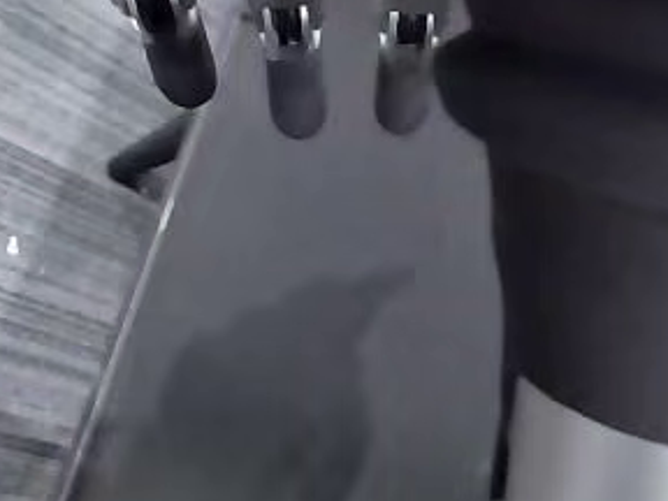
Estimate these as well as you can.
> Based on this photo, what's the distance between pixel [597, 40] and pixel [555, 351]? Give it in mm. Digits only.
37
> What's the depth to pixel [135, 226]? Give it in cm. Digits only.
68.3
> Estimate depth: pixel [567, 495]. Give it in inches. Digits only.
3.1
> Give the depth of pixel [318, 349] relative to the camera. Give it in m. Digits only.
0.274
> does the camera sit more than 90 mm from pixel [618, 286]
nope
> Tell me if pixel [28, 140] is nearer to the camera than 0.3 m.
nope
